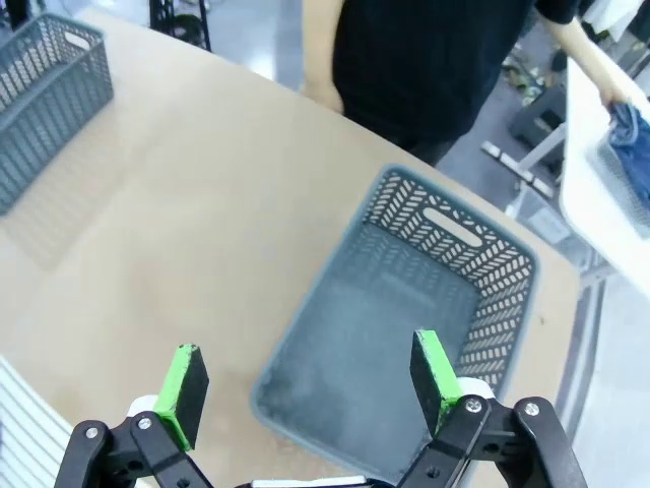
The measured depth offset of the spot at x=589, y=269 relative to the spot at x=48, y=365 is 46.8 cm.
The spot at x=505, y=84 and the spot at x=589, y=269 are 195.2 cm apart.
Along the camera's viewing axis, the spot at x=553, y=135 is 152.8 cm out.
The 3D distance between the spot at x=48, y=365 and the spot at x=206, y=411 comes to 21.6 cm.
